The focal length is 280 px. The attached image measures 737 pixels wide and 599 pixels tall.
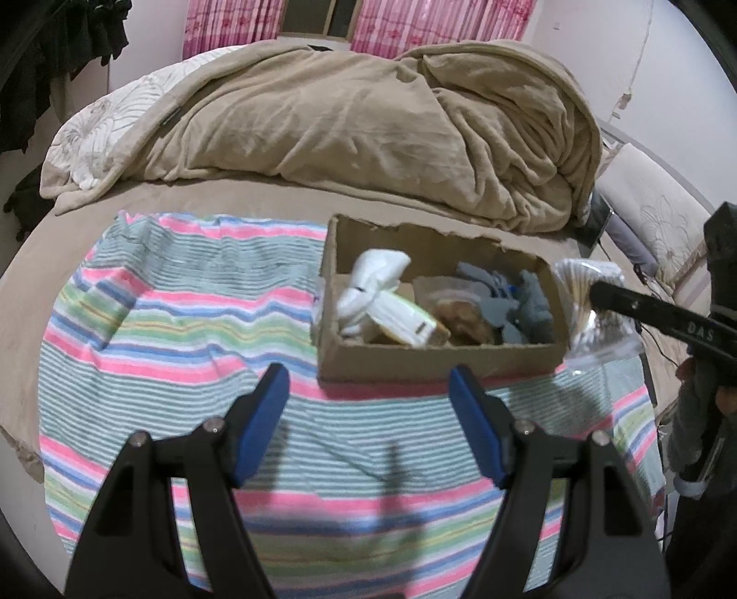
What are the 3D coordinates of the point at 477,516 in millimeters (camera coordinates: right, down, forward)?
(94, 184, 170)

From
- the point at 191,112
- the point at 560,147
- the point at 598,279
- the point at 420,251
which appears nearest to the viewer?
the point at 598,279

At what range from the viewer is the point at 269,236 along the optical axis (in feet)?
0.895

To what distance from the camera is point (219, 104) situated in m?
0.331

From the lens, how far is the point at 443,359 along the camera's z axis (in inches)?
7.17

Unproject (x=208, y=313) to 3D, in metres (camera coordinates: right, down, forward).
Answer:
(-0.140, 0.014, 0.223)

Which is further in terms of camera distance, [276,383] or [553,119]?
[553,119]

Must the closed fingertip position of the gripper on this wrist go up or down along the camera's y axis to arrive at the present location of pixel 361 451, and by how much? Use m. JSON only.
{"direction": "down", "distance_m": 0.069}

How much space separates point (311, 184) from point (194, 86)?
303mm

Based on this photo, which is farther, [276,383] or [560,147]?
[560,147]

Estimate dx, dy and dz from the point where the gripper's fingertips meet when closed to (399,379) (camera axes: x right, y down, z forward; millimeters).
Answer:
(26, 28, 80)

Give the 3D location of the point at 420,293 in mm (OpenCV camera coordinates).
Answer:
(52, -4, 266)

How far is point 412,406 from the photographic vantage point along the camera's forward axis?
0.675 feet

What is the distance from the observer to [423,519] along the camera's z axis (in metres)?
0.160

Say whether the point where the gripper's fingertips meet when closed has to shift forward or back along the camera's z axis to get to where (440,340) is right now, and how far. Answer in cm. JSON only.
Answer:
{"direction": "forward", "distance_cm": 4.9}

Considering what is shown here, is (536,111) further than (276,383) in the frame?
Yes

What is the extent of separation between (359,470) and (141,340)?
206 millimetres

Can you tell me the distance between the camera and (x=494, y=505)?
7.01 inches

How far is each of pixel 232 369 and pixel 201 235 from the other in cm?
16.3

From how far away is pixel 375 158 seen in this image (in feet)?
1.310

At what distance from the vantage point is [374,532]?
143 mm

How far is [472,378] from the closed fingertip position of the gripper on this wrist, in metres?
0.050

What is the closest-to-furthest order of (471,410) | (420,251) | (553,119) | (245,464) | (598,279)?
(245,464)
(471,410)
(598,279)
(420,251)
(553,119)

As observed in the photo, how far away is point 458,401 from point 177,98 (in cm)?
56.3

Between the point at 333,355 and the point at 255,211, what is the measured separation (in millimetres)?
278

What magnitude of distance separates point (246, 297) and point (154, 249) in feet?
0.375

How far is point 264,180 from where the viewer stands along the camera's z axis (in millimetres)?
409
